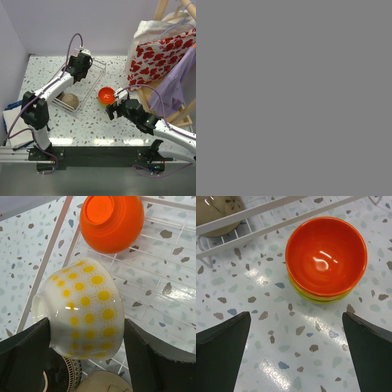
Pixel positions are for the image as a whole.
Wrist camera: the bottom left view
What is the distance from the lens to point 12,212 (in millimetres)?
461

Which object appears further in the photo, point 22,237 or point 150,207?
point 22,237

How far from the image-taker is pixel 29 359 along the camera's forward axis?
9.3 cm

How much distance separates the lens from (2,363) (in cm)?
6.6

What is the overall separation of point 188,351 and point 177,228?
0.215 meters

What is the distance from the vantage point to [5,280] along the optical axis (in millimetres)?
436

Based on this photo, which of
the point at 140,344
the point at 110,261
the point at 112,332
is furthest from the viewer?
the point at 110,261

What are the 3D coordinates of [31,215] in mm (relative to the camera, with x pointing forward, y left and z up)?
(416, 175, 209)

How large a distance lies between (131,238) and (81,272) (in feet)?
0.465

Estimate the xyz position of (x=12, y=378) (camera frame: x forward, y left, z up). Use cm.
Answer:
(7.4, 4.1, -4.0)

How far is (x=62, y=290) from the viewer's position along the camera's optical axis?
0.136m

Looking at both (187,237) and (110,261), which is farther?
(110,261)

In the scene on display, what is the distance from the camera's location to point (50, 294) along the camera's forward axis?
14.0 centimetres

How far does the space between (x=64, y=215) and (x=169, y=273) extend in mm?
206

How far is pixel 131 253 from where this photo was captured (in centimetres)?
31.3

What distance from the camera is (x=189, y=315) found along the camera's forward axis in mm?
270

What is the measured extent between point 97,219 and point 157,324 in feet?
0.666
